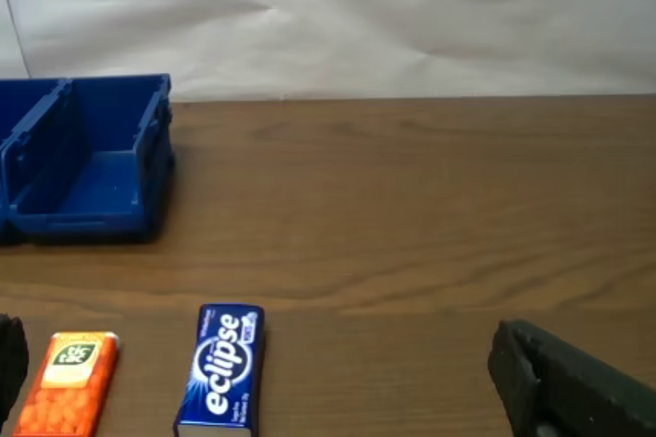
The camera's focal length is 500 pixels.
In a horizontally flipped, selfie-style version of this photo, is the orange box at x=63, y=404 on the left or right? right
With x growing to the right, is centre_x minus the blue pack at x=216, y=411's x greater than zero? yes
